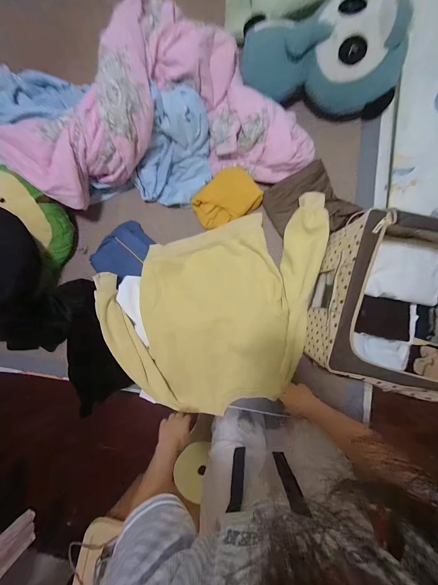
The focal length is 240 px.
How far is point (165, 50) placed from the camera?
2.246 ft

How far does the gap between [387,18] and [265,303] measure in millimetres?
883

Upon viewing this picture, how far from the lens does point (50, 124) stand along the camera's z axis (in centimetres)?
71.8

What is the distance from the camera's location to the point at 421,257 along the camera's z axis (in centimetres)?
66.9

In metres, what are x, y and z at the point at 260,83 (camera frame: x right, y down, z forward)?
(0.143, -0.723, 0.815)

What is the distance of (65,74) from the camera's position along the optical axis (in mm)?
1129

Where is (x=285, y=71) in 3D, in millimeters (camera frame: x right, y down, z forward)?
(219, -727, 775)

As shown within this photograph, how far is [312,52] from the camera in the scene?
0.721 meters

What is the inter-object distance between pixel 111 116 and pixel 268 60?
0.545 m

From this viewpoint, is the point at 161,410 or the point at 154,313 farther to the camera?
the point at 161,410

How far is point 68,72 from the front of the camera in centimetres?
112.4

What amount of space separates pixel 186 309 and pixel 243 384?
32.6 cm

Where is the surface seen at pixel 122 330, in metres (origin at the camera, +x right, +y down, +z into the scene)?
(-0.327, 0.129, 0.793)

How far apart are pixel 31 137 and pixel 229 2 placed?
2.825 ft

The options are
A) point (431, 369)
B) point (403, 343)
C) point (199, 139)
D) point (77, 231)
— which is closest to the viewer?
point (431, 369)

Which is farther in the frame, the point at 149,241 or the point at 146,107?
the point at 149,241

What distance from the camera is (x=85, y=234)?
2.945 ft

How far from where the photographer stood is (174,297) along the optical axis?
2.668 feet

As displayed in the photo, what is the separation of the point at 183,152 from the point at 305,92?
46.2 centimetres

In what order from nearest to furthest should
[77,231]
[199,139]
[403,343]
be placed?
[403,343] < [199,139] < [77,231]

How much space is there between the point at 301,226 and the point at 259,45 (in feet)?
1.972

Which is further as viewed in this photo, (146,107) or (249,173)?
(249,173)

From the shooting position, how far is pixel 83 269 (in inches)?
35.66
